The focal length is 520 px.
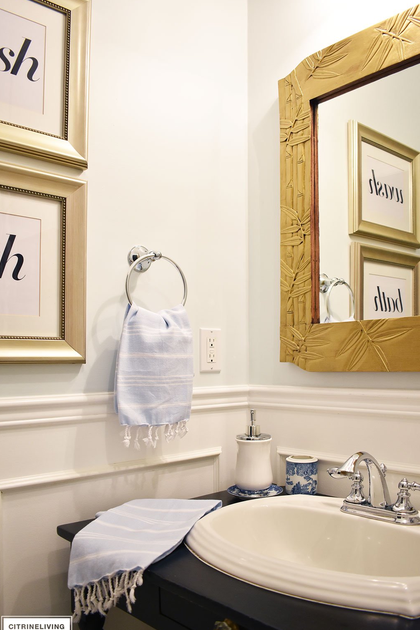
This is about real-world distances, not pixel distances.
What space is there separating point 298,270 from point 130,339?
0.48m

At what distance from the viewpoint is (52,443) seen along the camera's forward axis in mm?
1081

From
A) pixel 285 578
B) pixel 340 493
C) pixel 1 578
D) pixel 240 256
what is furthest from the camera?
pixel 240 256

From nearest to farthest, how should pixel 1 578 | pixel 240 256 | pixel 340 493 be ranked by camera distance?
pixel 1 578 < pixel 340 493 < pixel 240 256

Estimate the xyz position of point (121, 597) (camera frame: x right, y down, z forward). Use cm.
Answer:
(-15, 49, 91)

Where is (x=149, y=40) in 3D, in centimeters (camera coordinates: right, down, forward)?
(-15, -69, 131)

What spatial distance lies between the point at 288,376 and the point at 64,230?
68 centimetres

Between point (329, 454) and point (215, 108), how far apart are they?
98 centimetres

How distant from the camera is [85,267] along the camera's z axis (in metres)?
1.14

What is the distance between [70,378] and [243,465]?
45 centimetres

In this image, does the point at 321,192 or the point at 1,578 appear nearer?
the point at 1,578

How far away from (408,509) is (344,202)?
68cm

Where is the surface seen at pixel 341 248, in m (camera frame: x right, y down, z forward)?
(0.31, -0.16, 1.23)

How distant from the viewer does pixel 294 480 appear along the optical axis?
1221mm

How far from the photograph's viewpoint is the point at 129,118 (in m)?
1.26

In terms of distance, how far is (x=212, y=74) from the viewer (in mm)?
1454

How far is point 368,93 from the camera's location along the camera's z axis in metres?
1.19

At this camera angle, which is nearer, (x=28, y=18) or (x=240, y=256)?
(x=28, y=18)

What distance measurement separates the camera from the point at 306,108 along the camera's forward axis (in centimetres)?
133

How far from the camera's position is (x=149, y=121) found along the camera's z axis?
4.27 ft

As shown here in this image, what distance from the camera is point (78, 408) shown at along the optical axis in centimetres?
112

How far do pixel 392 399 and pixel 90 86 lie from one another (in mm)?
975
